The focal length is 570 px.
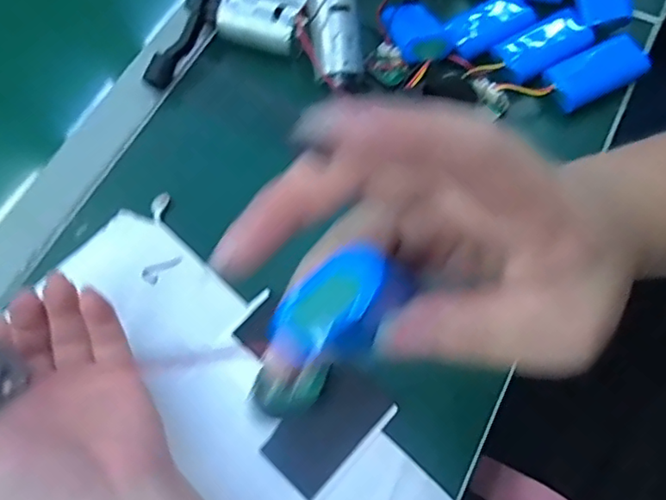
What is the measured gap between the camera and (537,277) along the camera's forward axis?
0.591 feet

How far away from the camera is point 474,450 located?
31.9 cm

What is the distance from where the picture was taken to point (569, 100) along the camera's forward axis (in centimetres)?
38.9

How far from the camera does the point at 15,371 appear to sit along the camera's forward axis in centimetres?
30.2

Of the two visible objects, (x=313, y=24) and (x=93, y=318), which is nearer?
(x=93, y=318)

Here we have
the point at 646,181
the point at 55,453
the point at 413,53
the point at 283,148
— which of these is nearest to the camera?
the point at 646,181

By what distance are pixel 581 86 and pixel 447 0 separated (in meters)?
0.126

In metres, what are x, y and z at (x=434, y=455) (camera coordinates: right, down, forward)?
(0.057, 0.114, 0.317)

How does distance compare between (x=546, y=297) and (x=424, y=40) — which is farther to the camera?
(x=424, y=40)

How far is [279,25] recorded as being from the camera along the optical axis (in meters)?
0.405

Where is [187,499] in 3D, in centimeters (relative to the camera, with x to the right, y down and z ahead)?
(-6.8, 11.6, 26.8)

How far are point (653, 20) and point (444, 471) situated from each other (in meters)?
0.367

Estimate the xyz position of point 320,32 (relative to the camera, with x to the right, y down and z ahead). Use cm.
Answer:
(-0.9, -14.9, 39.0)

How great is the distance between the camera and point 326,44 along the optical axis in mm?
389

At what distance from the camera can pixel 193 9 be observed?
0.430 m

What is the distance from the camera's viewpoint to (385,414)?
1.061ft

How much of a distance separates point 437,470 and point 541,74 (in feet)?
0.895

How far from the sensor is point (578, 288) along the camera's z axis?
0.177 m

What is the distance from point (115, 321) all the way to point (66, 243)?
10.8 centimetres

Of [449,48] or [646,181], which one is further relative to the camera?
[449,48]

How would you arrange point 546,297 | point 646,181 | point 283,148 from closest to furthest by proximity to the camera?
point 546,297, point 646,181, point 283,148

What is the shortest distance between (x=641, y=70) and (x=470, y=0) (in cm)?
13.6

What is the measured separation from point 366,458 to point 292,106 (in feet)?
0.807
